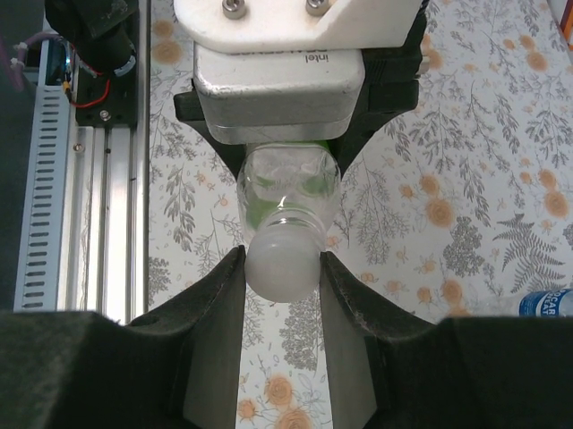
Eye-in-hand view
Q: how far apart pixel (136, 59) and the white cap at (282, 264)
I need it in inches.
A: roughly 17.1 inches
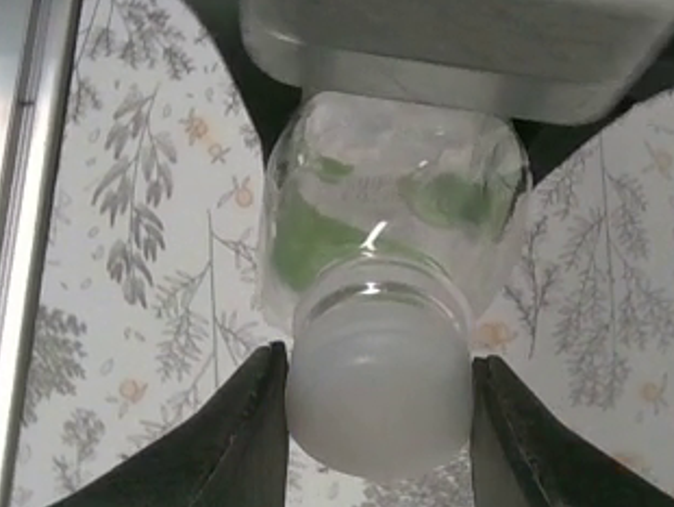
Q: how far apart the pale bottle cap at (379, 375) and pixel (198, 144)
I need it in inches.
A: roughly 11.7 inches
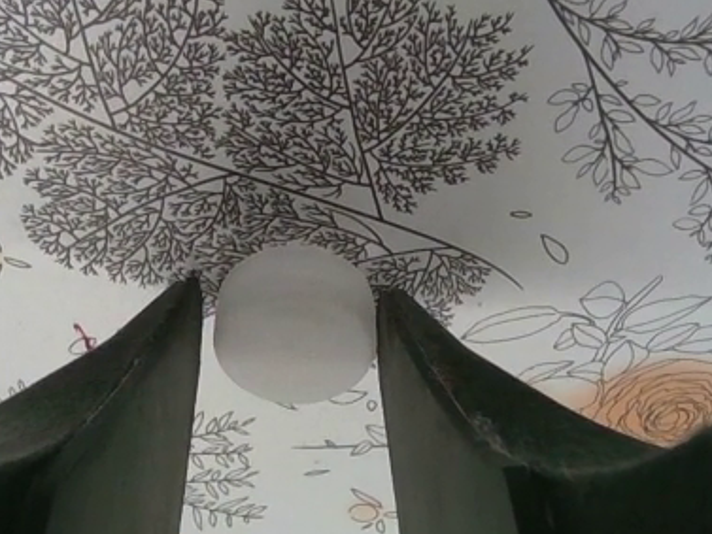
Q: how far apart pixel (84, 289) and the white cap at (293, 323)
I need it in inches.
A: roughly 1.7 inches
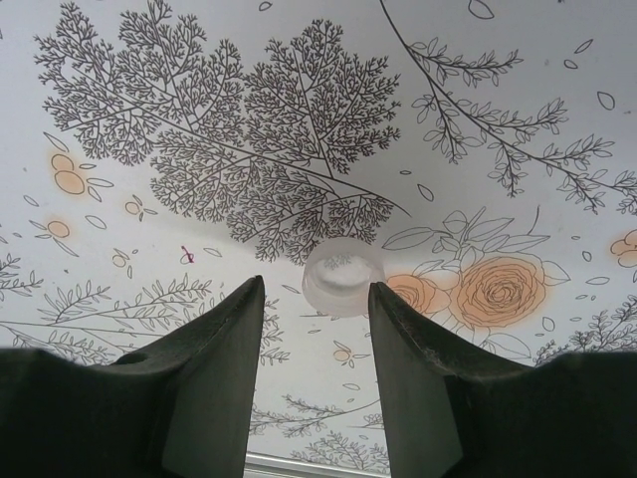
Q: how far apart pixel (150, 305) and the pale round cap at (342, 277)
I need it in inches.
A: roughly 3.5 inches
